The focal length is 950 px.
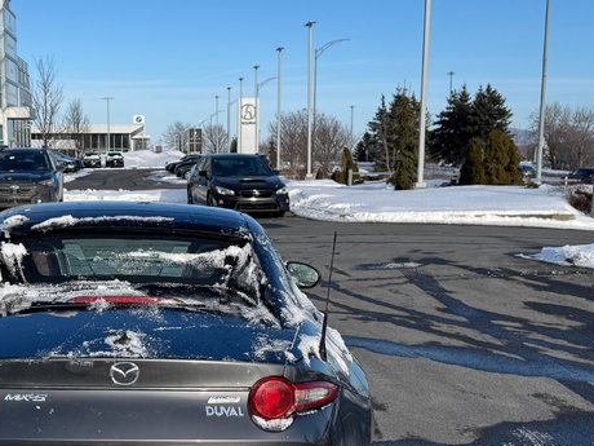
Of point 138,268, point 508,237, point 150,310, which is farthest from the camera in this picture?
point 508,237

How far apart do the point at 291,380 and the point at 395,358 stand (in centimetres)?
528

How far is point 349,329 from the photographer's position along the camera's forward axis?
9.79 m

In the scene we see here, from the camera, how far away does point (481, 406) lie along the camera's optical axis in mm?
6977

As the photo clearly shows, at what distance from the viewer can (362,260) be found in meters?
16.2

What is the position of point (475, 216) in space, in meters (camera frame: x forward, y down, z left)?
(26.69, -0.14, -4.79)

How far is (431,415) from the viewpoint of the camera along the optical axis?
262 inches

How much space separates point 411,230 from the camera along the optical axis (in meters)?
22.9

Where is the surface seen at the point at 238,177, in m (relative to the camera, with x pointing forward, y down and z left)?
(26.11, -1.23, 1.63)

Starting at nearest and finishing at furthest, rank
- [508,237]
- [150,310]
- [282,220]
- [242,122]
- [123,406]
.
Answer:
[123,406] → [150,310] → [508,237] → [282,220] → [242,122]

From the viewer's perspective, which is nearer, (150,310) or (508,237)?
(150,310)

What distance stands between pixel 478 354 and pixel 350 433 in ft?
18.2

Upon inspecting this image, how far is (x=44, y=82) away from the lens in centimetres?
6177

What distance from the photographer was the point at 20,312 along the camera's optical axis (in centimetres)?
374

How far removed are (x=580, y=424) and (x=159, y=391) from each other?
4228 millimetres

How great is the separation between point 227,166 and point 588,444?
2130 cm

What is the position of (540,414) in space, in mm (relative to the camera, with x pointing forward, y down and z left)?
(6838, 1346, -1687)

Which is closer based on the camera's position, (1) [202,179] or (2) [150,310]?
(2) [150,310]

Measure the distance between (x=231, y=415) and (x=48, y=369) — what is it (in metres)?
0.66

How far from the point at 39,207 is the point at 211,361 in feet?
6.51

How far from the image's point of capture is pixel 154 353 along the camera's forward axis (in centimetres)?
328

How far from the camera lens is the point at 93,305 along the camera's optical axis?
3791mm

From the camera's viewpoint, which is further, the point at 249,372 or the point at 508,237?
the point at 508,237
